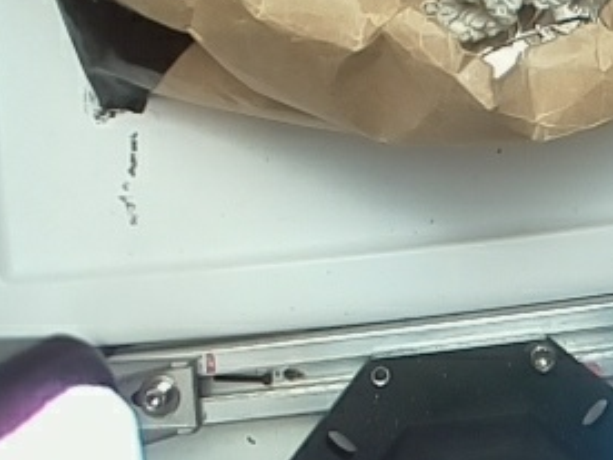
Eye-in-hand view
Q: How far is the spot at (18, 323) from me, looking through this camera?
A) 697 mm
B) 335 mm
C) 3011 mm
D) 1448 mm
A: B
Q: How far is the spot at (132, 110) from me, looking through this camera?
A) 903 mm
B) 540 mm
C) 322 mm
D) 1512 mm
A: C
Q: How far is the spot at (56, 58) from me, looking through this camera?
A) 464 mm
B) 325 mm
C) 160 mm
D) 228 mm
A: B
Q: How far is the spot at (163, 116) from me, looking through this camera?
A) 668 mm
B) 322 mm
A: B
